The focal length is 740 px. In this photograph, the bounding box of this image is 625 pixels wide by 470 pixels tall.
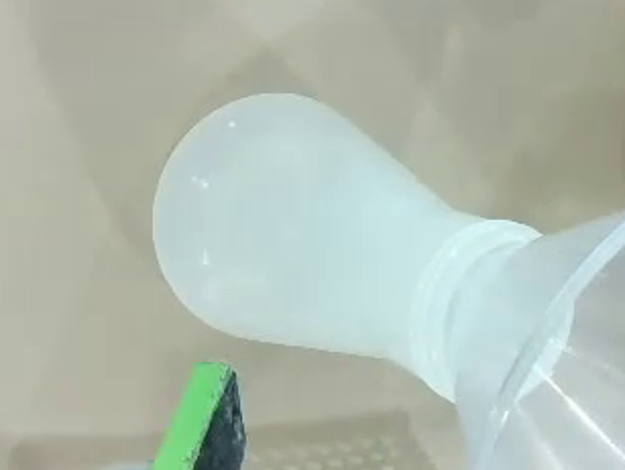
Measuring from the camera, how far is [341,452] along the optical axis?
0.36 metres

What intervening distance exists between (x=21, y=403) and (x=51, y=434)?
1.9 centimetres

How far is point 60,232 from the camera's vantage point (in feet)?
0.94

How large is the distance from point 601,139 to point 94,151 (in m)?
0.28

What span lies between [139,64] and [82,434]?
0.16 metres

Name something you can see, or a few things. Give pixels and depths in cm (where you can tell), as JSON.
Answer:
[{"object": "flask", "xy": [302, 237], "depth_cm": 32.6}, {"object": "funnel", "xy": [621, 389]}]

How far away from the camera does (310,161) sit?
0.32m

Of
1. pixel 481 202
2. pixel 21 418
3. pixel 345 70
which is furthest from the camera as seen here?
pixel 481 202

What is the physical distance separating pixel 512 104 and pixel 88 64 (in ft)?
0.70

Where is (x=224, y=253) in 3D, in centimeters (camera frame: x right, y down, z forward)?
(-3.8, 0.8, 31.8)

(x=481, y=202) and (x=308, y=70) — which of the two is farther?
(x=481, y=202)

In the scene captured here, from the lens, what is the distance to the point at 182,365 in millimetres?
320

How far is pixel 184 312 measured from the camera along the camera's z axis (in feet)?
1.04

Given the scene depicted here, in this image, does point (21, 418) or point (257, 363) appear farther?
point (257, 363)

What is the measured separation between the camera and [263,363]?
33.6 cm

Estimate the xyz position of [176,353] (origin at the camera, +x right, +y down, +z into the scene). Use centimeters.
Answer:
(-6.1, 5.2, 31.8)

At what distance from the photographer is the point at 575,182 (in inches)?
15.60

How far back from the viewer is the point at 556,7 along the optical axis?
14.48 inches
